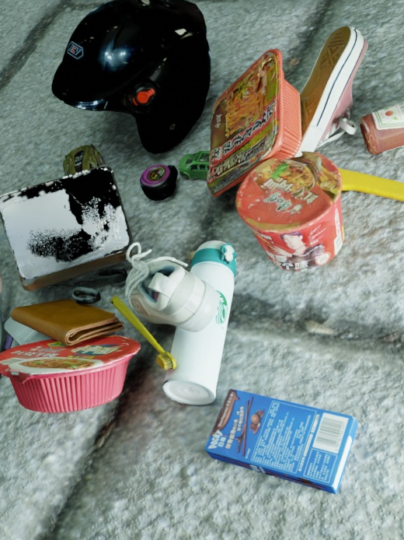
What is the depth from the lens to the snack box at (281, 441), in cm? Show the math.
Edges: (216, 418), (348, 456)
Actual span across the view: about 15.8 cm
Apparent span = sqrt((348 - 216)^2 + (456 - 418)^2) = 137 px
Focal length: about 710 px
Distance = focal length * actual span / apparent span = 710 * 15.8 / 137 = 81.9 cm
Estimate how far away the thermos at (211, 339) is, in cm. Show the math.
Edges: (215, 240), (186, 404)
Actual span across the view: about 21.8 cm
Apparent span = sqrt((215 - 186)^2 + (404 - 240)^2) = 167 px
Distance = focal length * actual span / apparent span = 710 * 21.8 / 167 = 92.7 cm
